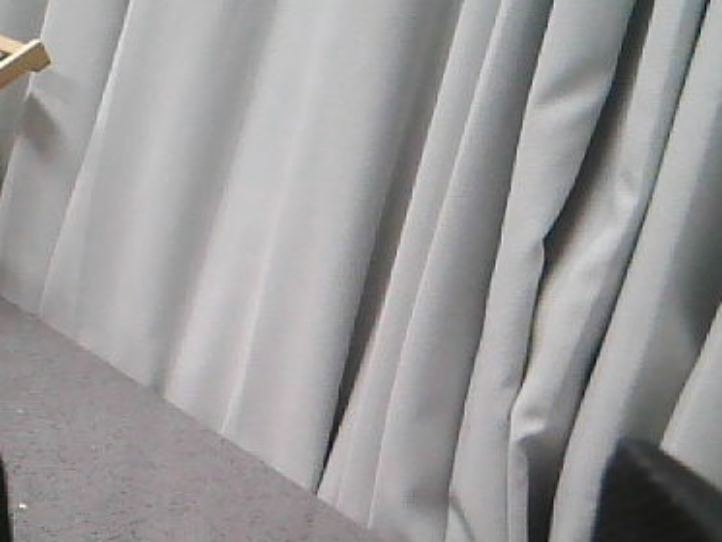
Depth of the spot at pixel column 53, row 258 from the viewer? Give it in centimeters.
93.5
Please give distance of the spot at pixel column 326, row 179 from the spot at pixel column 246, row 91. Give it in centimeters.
15.3
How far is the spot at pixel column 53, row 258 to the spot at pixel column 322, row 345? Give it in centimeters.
34.3
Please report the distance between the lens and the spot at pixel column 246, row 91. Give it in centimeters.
83.3
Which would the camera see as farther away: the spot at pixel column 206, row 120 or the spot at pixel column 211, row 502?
spot at pixel column 206, row 120
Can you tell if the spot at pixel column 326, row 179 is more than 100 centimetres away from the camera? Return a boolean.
false
